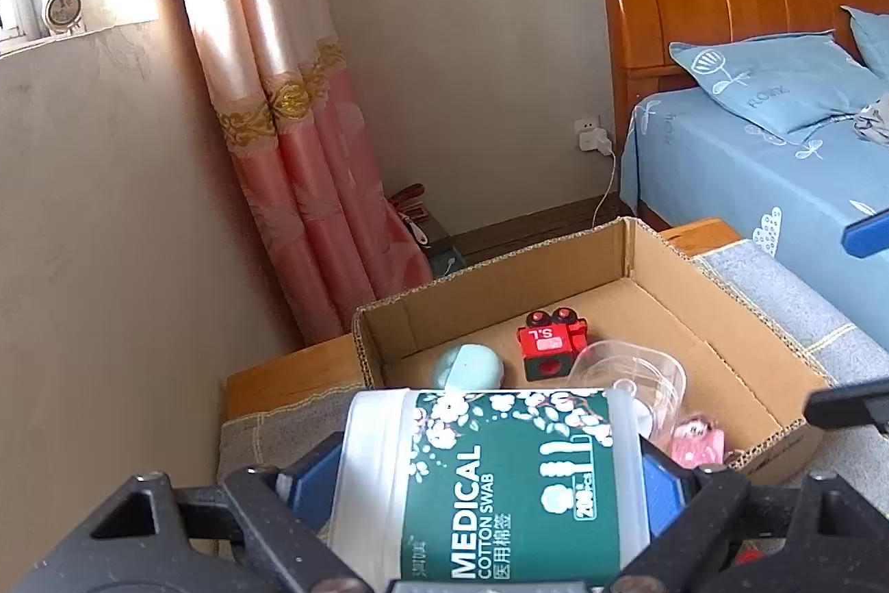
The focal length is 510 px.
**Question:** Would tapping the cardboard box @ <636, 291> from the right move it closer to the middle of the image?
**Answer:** yes

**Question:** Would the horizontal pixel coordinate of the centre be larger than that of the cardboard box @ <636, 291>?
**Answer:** no

